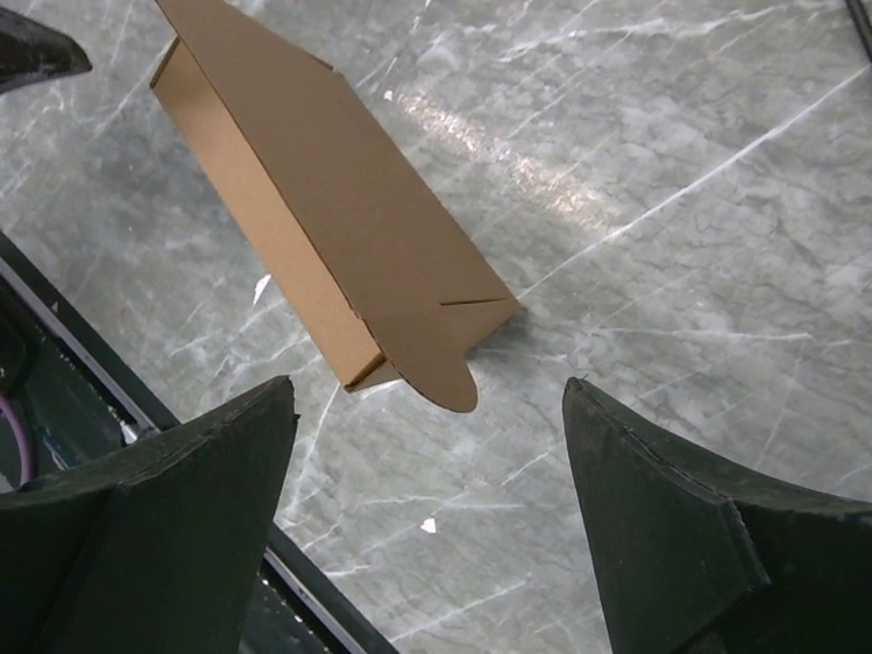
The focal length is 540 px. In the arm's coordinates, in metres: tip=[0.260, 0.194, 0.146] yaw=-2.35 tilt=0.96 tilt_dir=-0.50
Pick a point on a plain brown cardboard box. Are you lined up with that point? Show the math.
Plain brown cardboard box: pixel (395, 293)
Going straight down, the gripper lands at: (459, 383)
Offset right in the image ≈ -0.022 m
Offset up in the image ≈ 0.030 m
Image right, in the arm's axes = (cos(yaw), sin(yaw)) = (cos(-2.35), sin(-2.35)) = (-0.703, -0.711)
Image up, in the arm's axes = (-sin(yaw), cos(yaw)) = (0.711, -0.703)
Move = offset right × image right + offset up × image up = -0.022 × (-0.703, -0.711) + 0.030 × (0.711, -0.703) = (0.037, -0.005) m
Target = tip + move = (0.260, 0.194) + (0.037, -0.005) = (0.297, 0.189) m
Distance to move = √(0.037² + (-0.005)²) = 0.037 m
Lined up (within 0.02 m)? 0.037 ≥ 0.02, so no
